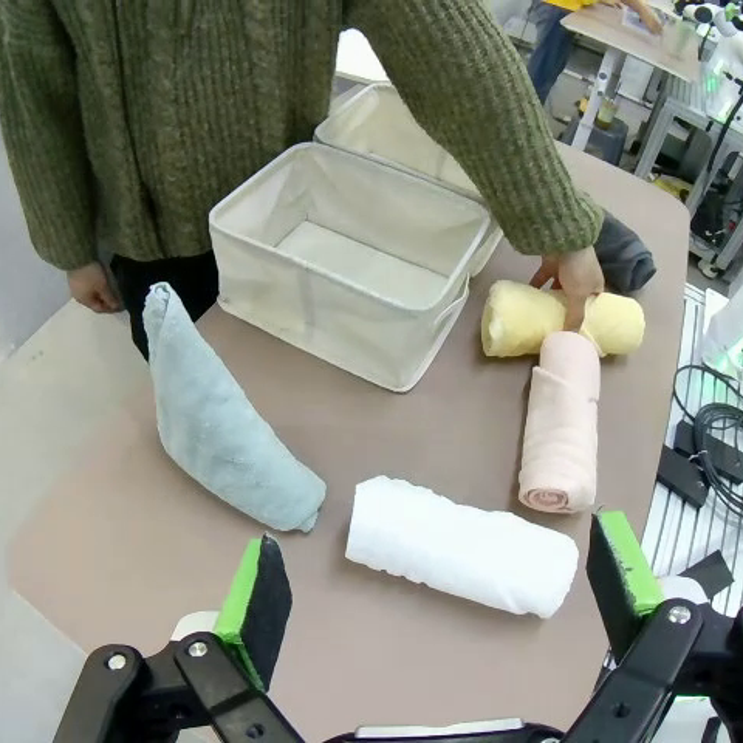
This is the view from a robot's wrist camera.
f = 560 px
Were the pale pink roll exchanged with an item placed at the very middle of the picture, in which direction, right or left, would the item be carried?
Answer: Right.
Pushing the pale pink roll rightward: does that bring it nearer the image centre?
Answer: No.
